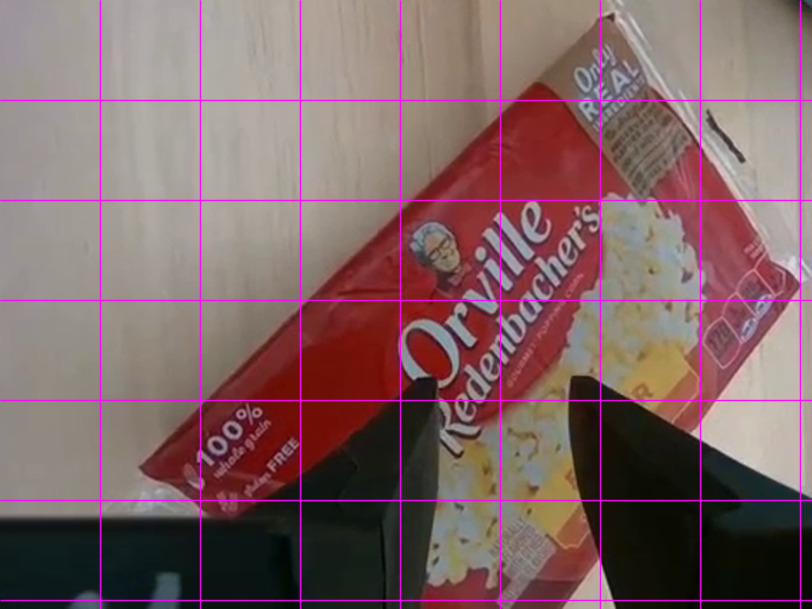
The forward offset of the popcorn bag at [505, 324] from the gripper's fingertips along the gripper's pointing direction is 2.9 cm.
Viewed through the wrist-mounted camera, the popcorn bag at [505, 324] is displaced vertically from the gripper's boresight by 0.3 cm up.
